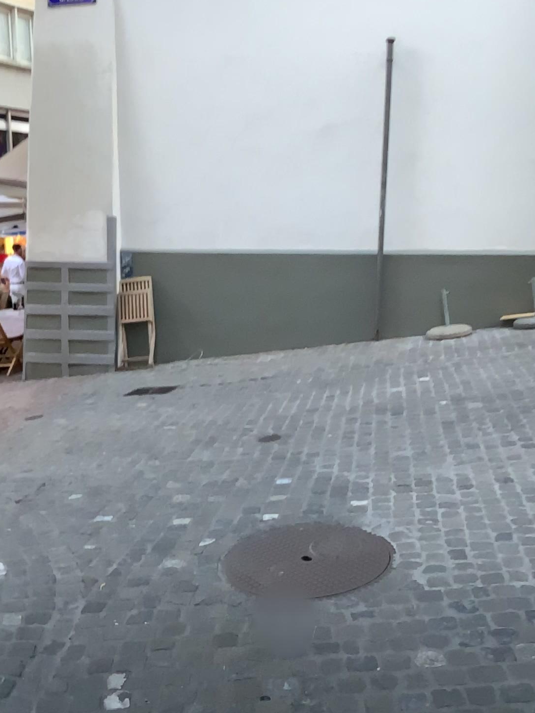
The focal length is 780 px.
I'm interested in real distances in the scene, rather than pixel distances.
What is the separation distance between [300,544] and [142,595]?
73 centimetres

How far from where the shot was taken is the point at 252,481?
421 cm

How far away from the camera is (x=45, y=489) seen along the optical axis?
4366 millimetres

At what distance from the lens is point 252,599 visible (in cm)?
288

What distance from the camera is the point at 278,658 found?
246 centimetres

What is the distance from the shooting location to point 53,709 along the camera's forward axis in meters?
2.28

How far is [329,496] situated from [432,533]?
0.69 m

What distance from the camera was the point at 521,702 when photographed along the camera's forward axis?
7.04 ft

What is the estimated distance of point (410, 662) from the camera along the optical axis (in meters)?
2.38

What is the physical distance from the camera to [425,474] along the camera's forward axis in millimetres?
3997

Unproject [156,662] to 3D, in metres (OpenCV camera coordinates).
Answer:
(-0.36, 0.98, 2.50)

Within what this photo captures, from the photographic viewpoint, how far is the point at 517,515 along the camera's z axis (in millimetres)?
3371

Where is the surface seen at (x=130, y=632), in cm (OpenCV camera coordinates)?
(-47, 96, 269)

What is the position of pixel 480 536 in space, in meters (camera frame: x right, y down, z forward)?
(0.87, 0.74, 3.20)
